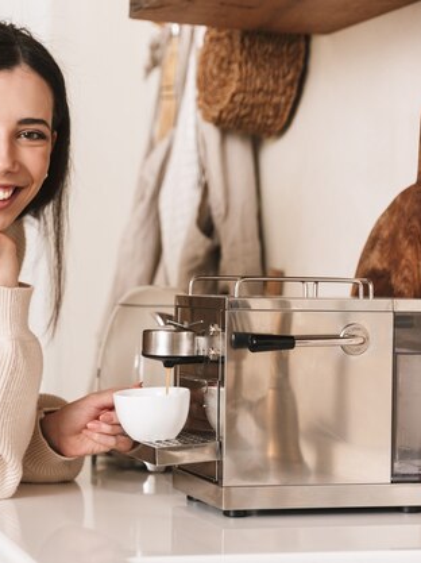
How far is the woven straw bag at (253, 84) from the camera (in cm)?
184.2
